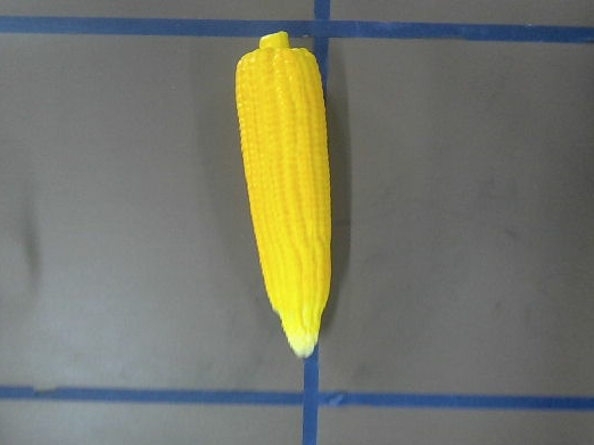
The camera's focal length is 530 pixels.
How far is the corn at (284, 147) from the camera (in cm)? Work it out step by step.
Physical size ≈ 19.0 cm
Edge pixels: (272, 34), (308, 355)
Size in the image = √((308 − 272)² + (355 − 34)²) = 323 px
Depth = focal length × physical size ÷ size in the image = 530 × 19.0 ÷ 323 = 31.2 cm
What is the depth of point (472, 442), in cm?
36.6
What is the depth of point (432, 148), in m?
0.34
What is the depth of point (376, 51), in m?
0.33
